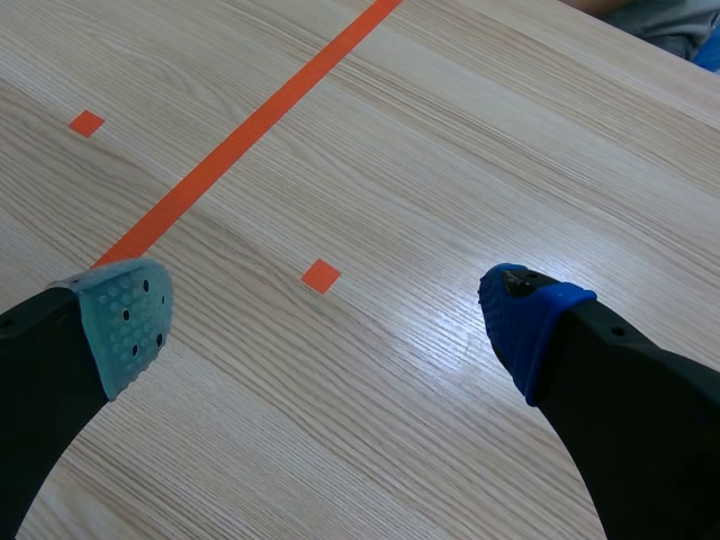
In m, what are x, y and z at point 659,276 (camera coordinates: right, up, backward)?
(0.219, -0.006, -0.326)

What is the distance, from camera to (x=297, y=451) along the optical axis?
0.808 ft

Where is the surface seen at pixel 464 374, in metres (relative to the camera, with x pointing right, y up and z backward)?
(0.061, -0.067, -0.277)

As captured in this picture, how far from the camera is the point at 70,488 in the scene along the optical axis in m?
0.226

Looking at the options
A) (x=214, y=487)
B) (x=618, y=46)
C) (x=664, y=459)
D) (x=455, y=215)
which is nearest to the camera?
(x=664, y=459)

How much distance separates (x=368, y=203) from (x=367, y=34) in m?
0.188

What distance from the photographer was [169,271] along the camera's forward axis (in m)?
0.283

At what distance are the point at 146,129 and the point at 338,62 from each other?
0.555 feet

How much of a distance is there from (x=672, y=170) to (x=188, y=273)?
0.400 m

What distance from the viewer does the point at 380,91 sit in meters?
0.374

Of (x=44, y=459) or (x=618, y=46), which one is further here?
(x=618, y=46)

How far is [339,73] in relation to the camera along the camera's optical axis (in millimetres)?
378

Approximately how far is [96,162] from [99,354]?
0.899 ft

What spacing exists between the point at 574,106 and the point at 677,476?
401mm

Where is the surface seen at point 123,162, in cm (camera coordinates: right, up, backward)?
(-17.6, 7.6, -31.5)

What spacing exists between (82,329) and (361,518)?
0.199 m

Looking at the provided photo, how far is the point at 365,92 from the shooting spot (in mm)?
372

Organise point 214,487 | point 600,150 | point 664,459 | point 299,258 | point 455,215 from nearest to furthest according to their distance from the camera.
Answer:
1. point 664,459
2. point 214,487
3. point 299,258
4. point 455,215
5. point 600,150

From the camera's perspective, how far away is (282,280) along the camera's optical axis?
11.42 inches

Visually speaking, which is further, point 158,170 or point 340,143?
point 340,143

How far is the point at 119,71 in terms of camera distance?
35.1cm

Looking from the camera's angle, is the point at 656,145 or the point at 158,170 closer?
the point at 158,170

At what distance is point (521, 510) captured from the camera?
24.7 cm
